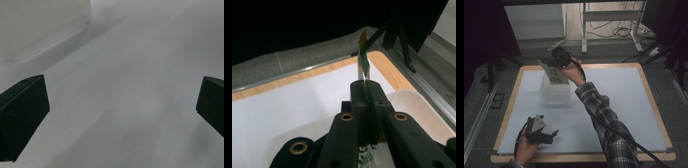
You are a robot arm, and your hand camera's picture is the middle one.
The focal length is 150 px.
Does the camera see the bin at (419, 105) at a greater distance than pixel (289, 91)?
nope
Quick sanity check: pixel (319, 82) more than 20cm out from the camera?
yep
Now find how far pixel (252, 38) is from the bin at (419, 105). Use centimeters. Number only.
124.1
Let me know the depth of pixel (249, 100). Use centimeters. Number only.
33.5
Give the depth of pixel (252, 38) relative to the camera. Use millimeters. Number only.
1130
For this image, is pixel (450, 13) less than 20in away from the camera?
nope
